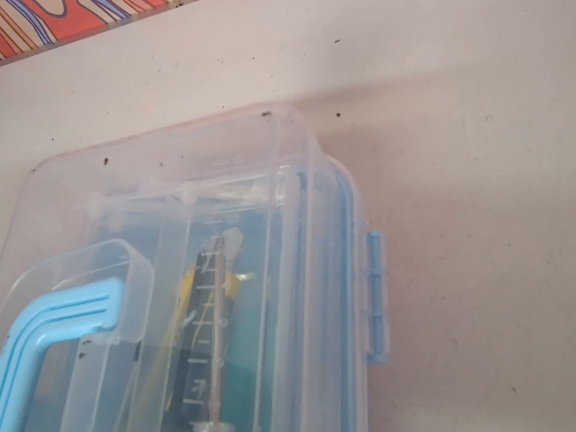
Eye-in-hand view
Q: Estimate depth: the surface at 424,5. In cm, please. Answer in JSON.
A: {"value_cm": 30.1}
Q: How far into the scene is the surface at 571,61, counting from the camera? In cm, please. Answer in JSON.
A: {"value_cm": 24.7}
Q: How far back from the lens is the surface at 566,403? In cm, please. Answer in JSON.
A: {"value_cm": 17.7}
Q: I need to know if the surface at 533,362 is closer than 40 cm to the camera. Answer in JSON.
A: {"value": true}
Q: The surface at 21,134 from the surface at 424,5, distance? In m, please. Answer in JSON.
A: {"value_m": 0.438}
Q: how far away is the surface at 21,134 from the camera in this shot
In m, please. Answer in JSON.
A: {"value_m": 0.427}
